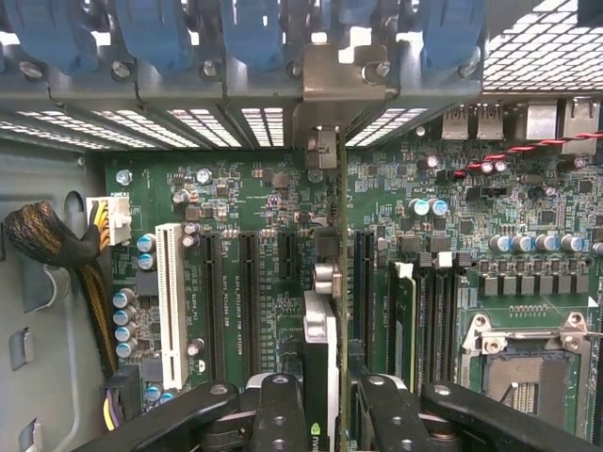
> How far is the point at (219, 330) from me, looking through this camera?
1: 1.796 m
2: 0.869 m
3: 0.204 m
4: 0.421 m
3
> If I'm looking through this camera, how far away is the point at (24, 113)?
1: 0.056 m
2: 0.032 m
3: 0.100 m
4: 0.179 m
3
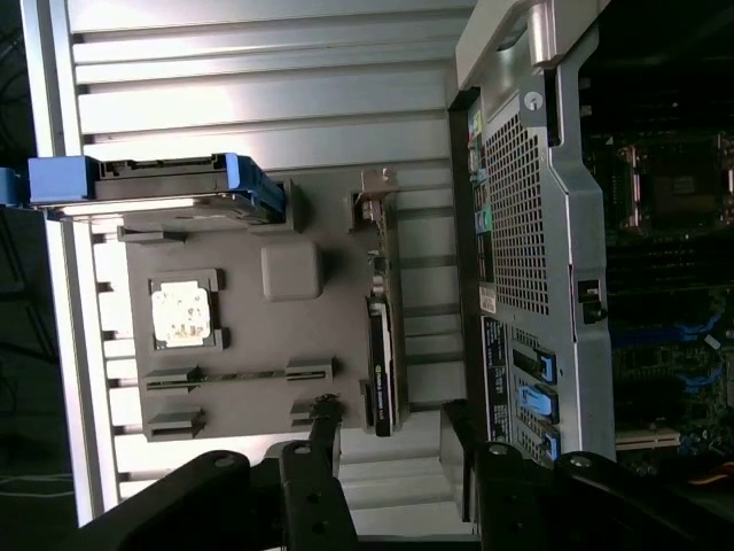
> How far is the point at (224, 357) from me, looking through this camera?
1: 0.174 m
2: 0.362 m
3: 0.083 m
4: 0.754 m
2
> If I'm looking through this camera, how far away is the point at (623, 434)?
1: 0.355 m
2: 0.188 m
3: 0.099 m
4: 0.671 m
1
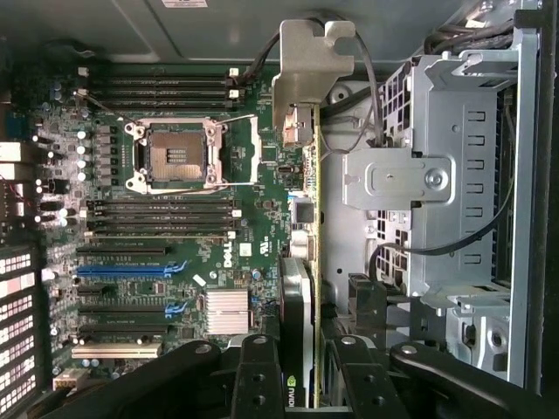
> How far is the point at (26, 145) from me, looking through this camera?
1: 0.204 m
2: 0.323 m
2
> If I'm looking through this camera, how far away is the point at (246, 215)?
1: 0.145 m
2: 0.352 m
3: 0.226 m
2
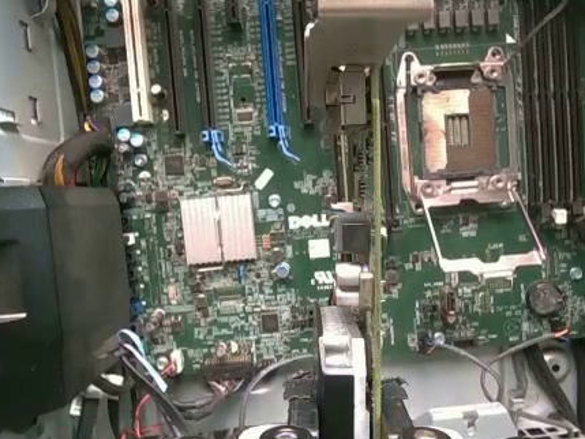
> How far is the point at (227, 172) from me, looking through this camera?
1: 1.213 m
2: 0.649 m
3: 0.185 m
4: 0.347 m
4
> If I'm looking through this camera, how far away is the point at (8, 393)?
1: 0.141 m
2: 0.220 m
2
